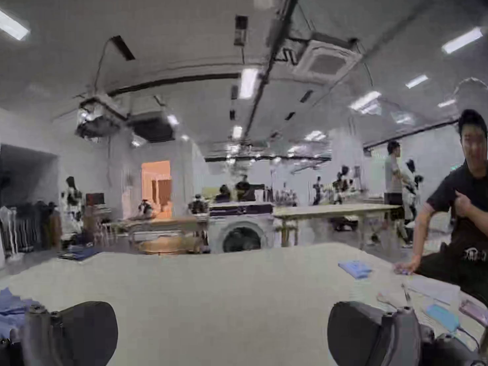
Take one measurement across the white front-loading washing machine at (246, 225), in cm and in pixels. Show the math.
Actual span ~ 59.1 cm
Opposite edges: (207, 228), (273, 224)
Span in pixels = sqrt((273 - 207)**2 + (228 - 224)**2) = 66 px
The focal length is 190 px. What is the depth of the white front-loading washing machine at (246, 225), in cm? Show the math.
Distance from the camera = focal length * actual span / span in pixels = 190 * 59.1 / 66 = 170.1 cm
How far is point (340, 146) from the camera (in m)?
5.554
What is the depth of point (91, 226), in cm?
407.1
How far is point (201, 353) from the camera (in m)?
0.344
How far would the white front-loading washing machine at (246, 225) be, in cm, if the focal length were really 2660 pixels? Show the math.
Distance from the camera = focal length * actual span / span in pixels = 2660 * 59.1 / 66 = 2381.9 cm
